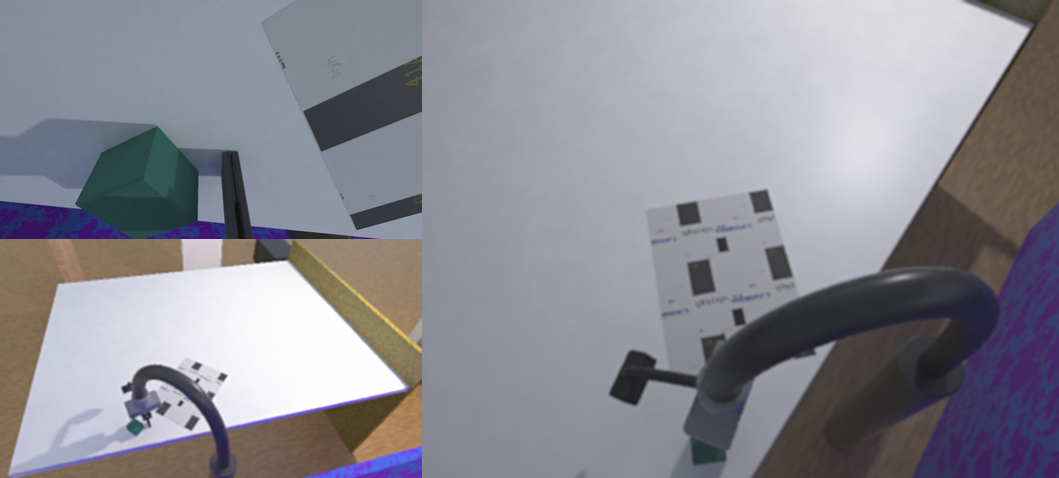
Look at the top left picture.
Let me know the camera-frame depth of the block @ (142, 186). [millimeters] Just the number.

88

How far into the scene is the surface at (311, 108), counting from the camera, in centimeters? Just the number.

10.8

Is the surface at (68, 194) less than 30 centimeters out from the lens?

Yes.

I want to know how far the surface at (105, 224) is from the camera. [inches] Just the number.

17.6

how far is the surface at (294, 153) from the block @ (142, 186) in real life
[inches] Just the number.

3.5

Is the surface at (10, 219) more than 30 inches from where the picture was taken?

No.

